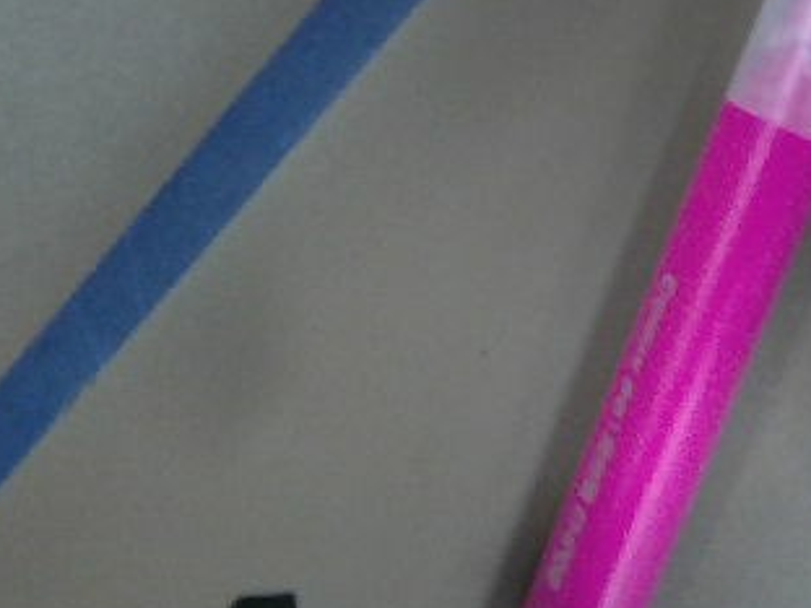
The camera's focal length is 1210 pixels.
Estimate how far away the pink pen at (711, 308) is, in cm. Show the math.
Actual size ≈ 1.5 cm
Edge pixels: (653, 284), (763, 330)
Size in the image = √((763 - 653)² + (330 - 284)²) = 119 px
Depth = focal length · actual size / size in the image = 1210 · 1.5 / 119 = 15.3 cm
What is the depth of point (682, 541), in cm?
17.1
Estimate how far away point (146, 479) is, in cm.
17.5
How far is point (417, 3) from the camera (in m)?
0.158
